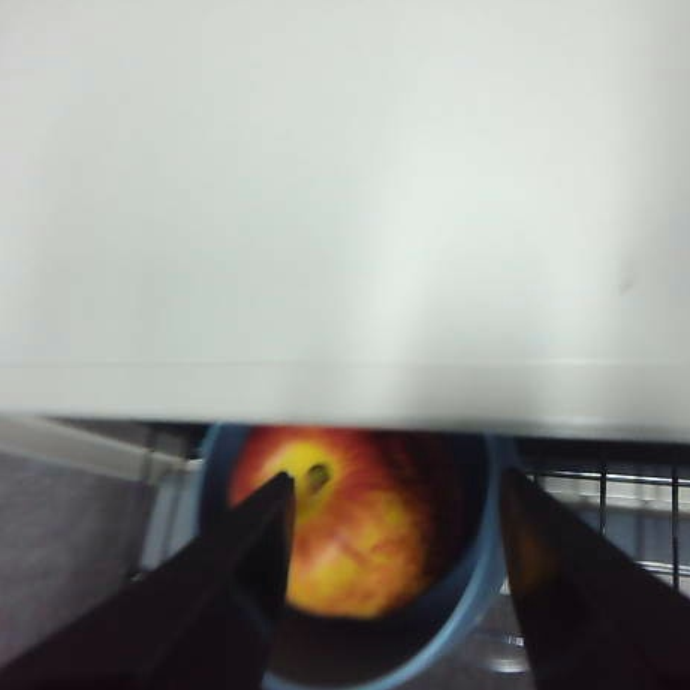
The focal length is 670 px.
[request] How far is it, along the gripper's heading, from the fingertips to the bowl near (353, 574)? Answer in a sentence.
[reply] The remaining forward travel before the fingers are even with the bowl near (353, 574) is 3.8cm.
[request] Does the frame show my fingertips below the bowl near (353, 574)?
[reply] No.
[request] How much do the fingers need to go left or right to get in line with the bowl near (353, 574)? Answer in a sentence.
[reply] Lining my fingers up with the bowl near (353, 574) takes a sideways move of 1.1cm to the left.
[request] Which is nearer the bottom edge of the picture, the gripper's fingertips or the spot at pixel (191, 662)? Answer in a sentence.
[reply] The spot at pixel (191, 662) is nearer the bottom of the picture than the gripper's fingertips.
